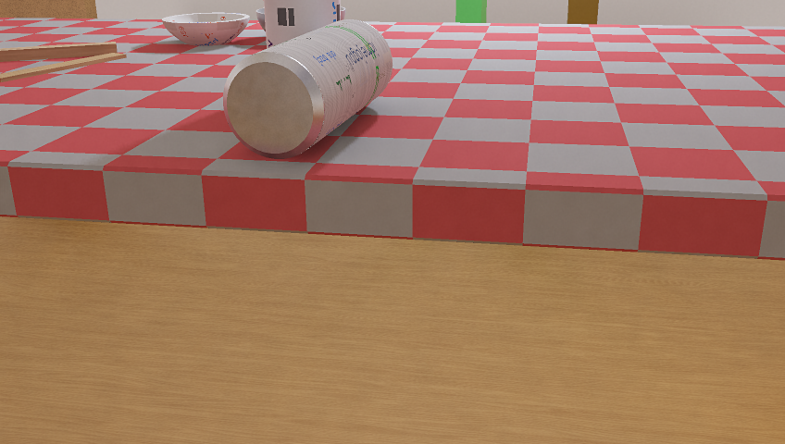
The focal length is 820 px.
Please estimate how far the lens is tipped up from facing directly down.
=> around 69 deg
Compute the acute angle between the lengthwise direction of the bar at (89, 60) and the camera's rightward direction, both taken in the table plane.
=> around 59 deg
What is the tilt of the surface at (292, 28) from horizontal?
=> around 90 deg
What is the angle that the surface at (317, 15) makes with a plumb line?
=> around 0 deg
